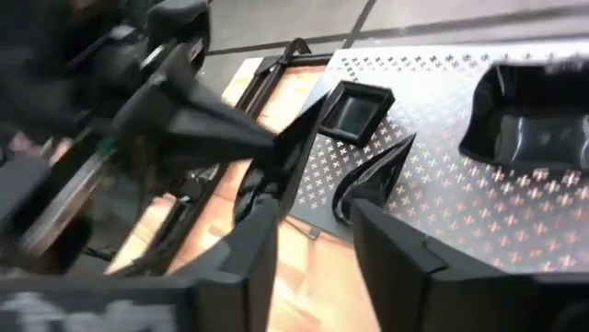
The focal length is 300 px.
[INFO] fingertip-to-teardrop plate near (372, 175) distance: 16.7 cm
